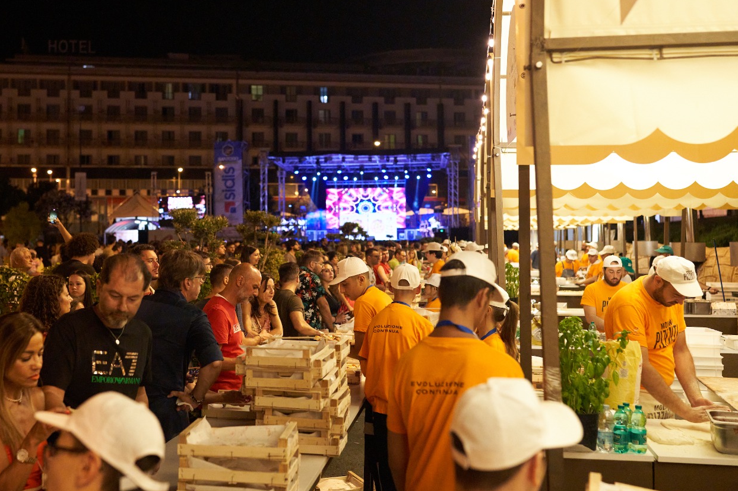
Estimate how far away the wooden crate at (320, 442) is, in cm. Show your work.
Opposite edges: (298, 441), (346, 442)
True span ≈ 25.6 cm
Apparent span = √((346 - 298)² + (442 - 441)²) = 48 px
Focal length ≈ 750 px
Depth = focal length · true span / apparent span = 750 · 25.6 / 48 = 400.0 cm
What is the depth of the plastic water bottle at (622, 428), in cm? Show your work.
Opposite edges: (621, 403), (620, 453)
True span ≈ 24.0 cm
Apparent span = √((621 - 620)² + (453 - 403)²) = 50 px
Depth = focal length · true span / apparent span = 750 · 24.0 / 50 = 360.0 cm
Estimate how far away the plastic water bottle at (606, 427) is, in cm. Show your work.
Opposite edges: (606, 404), (604, 452)
True span ≈ 23.5 cm
Apparent span = √((606 - 604)² + (452 - 404)²) = 48 px
Depth = focal length · true span / apparent span = 750 · 23.5 / 48 = 367.2 cm
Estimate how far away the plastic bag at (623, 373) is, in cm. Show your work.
Opposite edges: (613, 339), (614, 407)
True span ≈ 36.1 cm
Apparent span = √((614 - 613)² + (407 - 339)²) = 68 px
Depth = focal length · true span / apparent span = 750 · 36.1 / 68 = 398.2 cm
